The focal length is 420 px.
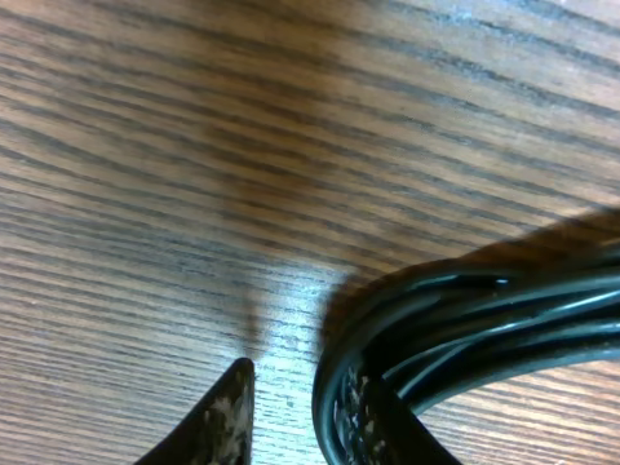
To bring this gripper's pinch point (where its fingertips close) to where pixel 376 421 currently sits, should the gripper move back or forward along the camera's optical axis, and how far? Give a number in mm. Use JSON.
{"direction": "back", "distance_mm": 28}

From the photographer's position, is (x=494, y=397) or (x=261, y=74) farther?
(x=494, y=397)

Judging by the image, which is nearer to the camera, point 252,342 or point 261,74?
point 261,74

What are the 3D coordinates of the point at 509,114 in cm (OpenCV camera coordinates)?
(3.6, -2.1, 7.6)

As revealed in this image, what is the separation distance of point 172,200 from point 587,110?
80 mm

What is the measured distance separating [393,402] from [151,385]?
6.7 cm

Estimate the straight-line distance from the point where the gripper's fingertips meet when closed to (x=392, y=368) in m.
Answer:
0.020

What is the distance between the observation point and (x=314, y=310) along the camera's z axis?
96 millimetres

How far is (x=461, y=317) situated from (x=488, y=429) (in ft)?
0.146

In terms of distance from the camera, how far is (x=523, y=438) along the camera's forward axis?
112mm

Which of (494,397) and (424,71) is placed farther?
(494,397)

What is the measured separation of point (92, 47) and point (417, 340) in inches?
3.35

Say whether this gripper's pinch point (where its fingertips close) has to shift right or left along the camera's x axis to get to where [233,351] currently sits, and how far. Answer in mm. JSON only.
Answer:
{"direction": "left", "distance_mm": 17}

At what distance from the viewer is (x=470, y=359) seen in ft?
0.305

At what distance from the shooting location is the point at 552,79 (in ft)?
0.240

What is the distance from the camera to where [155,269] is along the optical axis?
3.64 inches

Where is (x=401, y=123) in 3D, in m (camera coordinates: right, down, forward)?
(0.017, -0.020, 0.077)

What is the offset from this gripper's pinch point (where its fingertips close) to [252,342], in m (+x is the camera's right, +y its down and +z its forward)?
(-0.012, -0.008, 0.006)

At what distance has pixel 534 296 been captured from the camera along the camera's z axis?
0.275 ft

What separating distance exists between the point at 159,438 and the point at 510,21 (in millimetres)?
129

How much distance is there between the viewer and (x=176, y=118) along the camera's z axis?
0.078 meters

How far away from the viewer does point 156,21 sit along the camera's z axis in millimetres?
71

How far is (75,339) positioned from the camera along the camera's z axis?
0.102m

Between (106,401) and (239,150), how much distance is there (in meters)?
0.079

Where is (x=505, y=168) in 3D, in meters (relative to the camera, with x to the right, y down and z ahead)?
(0.037, -0.012, 0.080)
